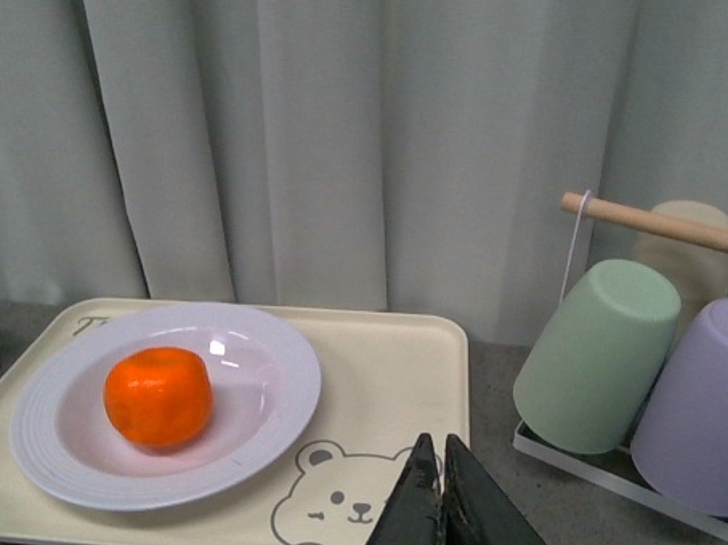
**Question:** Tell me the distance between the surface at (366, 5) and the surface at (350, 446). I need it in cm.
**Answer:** 31.5

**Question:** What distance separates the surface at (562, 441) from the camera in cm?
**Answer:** 39.3

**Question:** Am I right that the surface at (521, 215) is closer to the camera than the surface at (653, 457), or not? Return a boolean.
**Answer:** false

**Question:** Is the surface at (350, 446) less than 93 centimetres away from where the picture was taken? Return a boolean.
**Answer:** true

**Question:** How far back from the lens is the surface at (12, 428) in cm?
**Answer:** 44.4

